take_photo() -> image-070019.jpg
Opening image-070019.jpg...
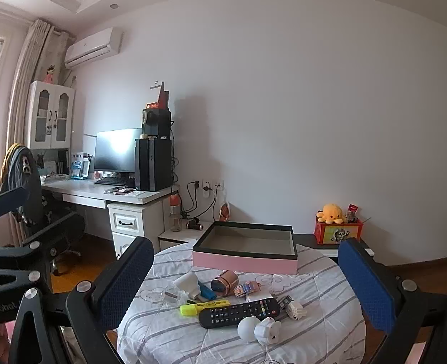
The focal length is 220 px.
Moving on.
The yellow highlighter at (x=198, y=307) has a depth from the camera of 0.38 metres.
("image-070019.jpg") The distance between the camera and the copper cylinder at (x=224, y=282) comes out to 0.45 metres.
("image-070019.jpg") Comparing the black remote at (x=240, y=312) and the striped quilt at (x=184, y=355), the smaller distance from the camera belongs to the striped quilt.
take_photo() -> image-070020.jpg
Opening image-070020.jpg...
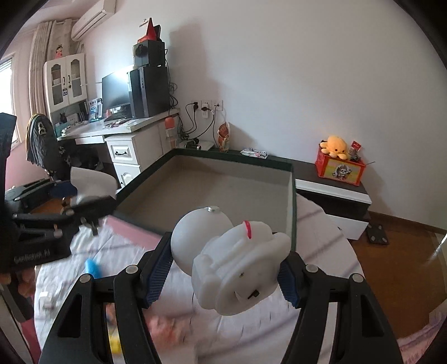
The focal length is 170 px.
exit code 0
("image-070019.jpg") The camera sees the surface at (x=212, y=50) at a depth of 1.63 metres.
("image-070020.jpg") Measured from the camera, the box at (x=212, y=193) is 0.34 metres away.
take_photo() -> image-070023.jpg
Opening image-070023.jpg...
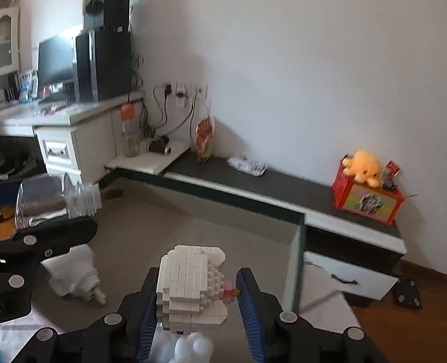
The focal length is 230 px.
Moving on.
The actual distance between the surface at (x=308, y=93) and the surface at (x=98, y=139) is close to 1.00 metres.
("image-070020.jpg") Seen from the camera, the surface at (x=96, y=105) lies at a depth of 1.47 metres.
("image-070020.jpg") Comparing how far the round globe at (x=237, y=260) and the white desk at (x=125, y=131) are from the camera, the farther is the white desk.
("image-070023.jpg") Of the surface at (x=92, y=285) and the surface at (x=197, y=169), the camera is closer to the surface at (x=92, y=285).
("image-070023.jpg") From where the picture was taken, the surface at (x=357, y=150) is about 1.04 metres away.
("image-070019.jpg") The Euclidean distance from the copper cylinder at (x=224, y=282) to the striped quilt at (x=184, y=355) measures 0.20 metres.
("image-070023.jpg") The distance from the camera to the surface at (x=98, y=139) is 0.97 metres.
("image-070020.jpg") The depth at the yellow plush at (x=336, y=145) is 0.85 metres.
